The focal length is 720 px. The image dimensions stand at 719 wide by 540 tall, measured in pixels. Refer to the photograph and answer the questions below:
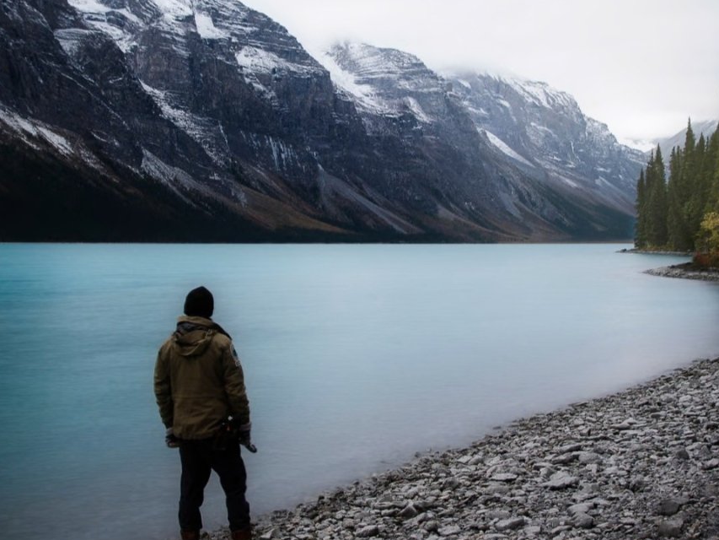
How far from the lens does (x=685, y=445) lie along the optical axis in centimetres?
1328

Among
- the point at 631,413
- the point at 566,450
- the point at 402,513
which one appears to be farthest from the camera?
the point at 631,413

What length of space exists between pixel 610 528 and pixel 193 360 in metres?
5.99

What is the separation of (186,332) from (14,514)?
749 centimetres

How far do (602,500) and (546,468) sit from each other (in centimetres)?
216

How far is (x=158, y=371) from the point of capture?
31.6 feet

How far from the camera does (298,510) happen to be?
13.0m

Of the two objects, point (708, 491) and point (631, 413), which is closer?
point (708, 491)

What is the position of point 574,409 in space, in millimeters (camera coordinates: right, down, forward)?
(6117, 3975, 20026)

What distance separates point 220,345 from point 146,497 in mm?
7083

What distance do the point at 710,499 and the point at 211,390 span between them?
718 centimetres

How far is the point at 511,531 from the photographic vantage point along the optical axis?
1005cm

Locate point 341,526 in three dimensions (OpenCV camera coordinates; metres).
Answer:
(-0.27, 4.04, 11.40)

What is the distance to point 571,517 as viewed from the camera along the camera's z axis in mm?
10226

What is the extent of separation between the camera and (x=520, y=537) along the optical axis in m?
9.76

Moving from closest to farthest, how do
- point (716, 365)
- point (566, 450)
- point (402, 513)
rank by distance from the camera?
point (402, 513) < point (566, 450) < point (716, 365)

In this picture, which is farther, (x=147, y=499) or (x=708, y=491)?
(x=147, y=499)

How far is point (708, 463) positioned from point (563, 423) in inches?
240

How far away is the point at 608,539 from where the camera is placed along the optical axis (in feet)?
30.1

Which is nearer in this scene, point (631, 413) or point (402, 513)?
point (402, 513)

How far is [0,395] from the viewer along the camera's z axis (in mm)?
26871

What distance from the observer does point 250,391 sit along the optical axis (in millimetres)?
26311

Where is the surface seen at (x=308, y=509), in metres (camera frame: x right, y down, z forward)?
(-0.89, 4.27, 13.02)
